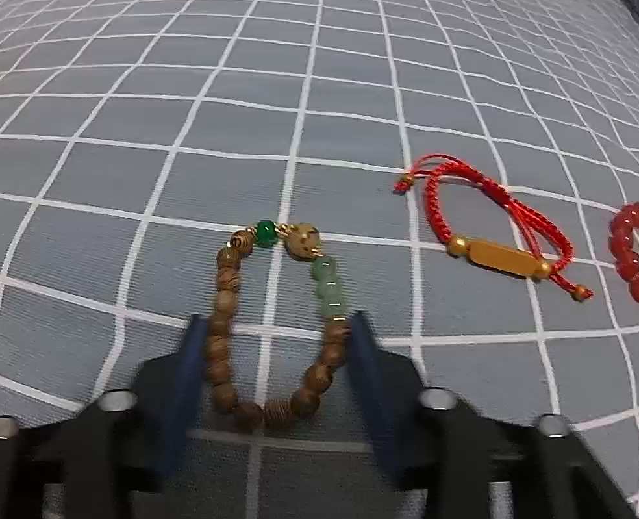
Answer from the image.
<question>I want to know how far the checked sheet located at (x=280, y=34) is from the surface at (x=484, y=352).</question>
<answer>The distance is about 22.2 cm.</answer>
<question>Estimate the true distance between the surface at (x=437, y=329) and the surface at (x=612, y=182).</question>
<answer>Around 17.4 cm, point to point.</answer>
<question>what is distance of the checked sheet located at (x=280, y=34) to the camera</question>
<answer>23.1 cm, roughly.</answer>
<question>camera to the surface at (x=484, y=352) distance pls</question>
<answer>Its depth is about 12.7 cm.</answer>
